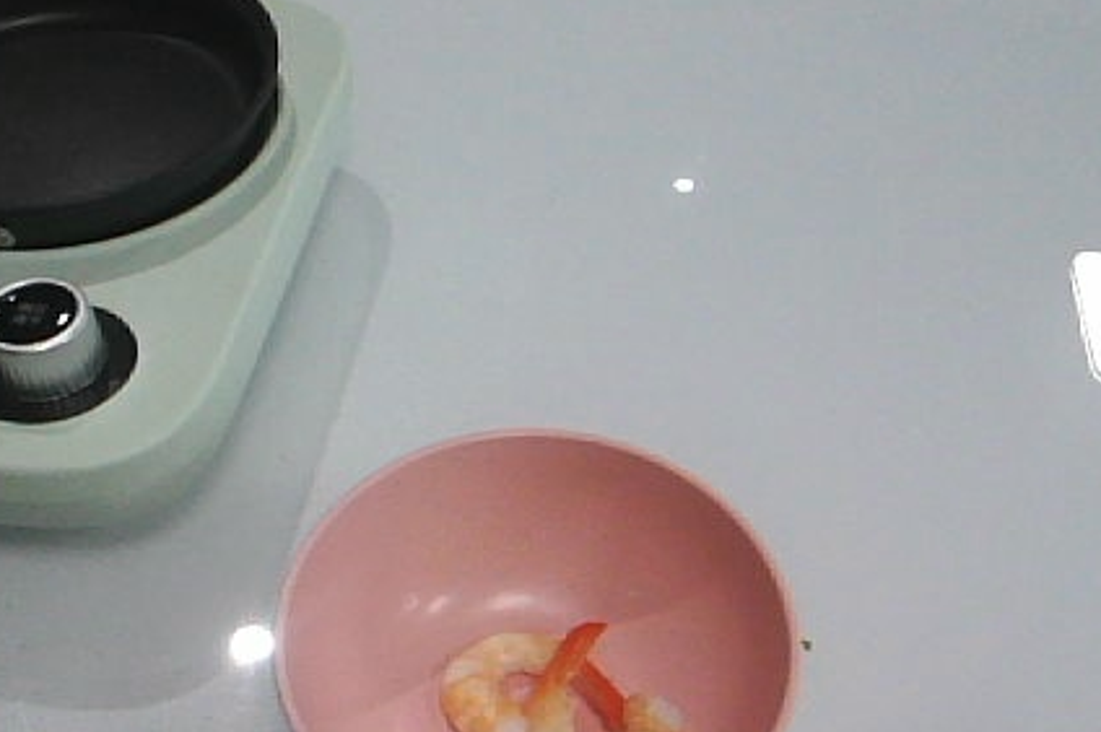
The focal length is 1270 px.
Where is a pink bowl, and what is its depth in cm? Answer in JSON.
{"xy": [484, 536], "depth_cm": 37.4}
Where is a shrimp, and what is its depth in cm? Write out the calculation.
Pixel: (489, 717)
Edge pixels: (446, 673), (523, 697)
Apparent size = sqrt((523 - 446)**2 + (697 - 673)**2) = 81 px
Physical size ~ 2.3 cm
Depth = focal length * physical size / apparent size = 1270 * 2.3 / 81 = 36.1 cm
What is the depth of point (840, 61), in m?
0.59
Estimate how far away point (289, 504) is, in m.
0.42
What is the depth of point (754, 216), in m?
0.52
